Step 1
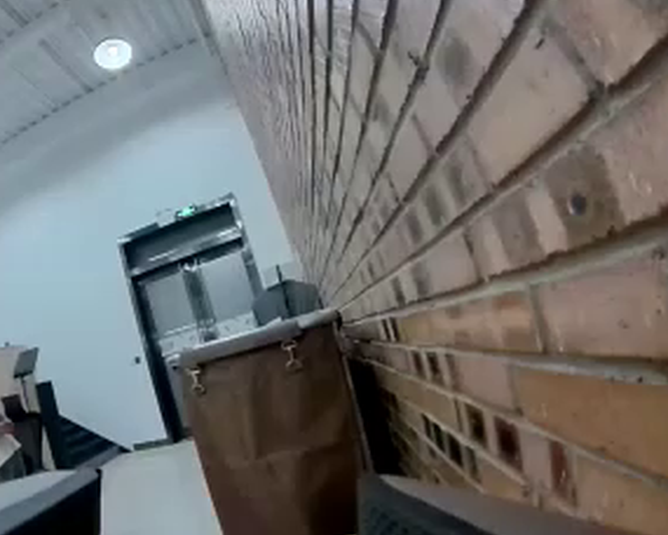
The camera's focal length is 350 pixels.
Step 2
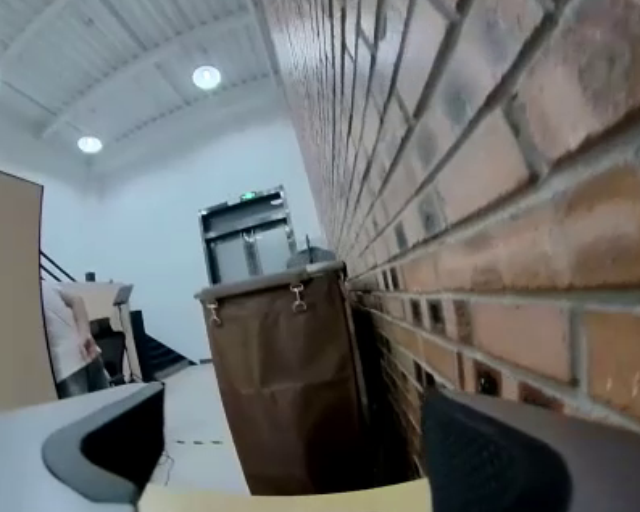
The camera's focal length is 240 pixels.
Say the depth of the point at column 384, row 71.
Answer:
approx. 0.26m
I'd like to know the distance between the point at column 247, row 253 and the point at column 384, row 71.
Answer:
approx. 4.45m
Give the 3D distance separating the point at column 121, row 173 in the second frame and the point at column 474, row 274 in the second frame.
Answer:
approx. 6.79m
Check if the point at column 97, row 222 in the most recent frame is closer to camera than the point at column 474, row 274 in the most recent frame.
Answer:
nope
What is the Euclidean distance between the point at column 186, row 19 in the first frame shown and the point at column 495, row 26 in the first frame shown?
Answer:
approx. 5.88m
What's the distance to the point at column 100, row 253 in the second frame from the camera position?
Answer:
approx. 4.34m
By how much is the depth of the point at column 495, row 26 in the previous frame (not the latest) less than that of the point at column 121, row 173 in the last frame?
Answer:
4.37m
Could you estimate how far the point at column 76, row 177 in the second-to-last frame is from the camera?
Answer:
approx. 4.40m
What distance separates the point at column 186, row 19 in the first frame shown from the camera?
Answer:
approx. 4.39m
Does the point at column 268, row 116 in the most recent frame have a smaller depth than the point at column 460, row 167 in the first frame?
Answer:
nope
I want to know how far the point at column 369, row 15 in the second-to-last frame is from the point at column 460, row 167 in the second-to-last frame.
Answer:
approx. 0.18m
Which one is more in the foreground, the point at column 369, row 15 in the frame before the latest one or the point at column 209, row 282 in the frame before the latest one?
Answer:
the point at column 369, row 15 in the frame before the latest one
